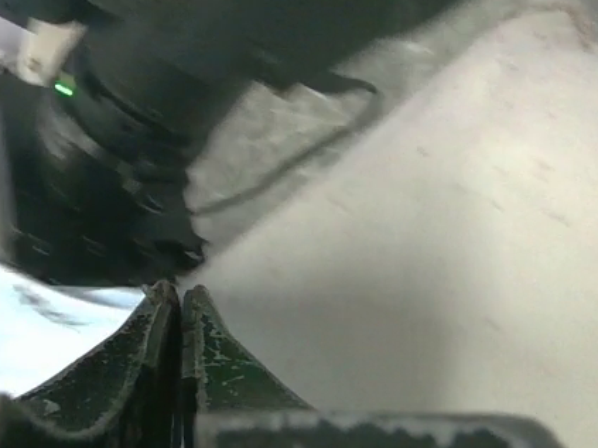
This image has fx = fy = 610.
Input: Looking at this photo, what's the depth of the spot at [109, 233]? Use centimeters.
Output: About 21.7 centimeters.
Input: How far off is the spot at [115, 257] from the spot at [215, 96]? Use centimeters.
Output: About 8.0 centimeters.
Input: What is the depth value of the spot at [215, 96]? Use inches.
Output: About 6.8 inches.
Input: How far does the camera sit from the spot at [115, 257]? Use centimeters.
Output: About 21.9 centimeters.
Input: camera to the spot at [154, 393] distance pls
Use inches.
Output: About 3.2 inches.
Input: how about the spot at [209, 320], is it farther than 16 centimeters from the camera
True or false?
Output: False.
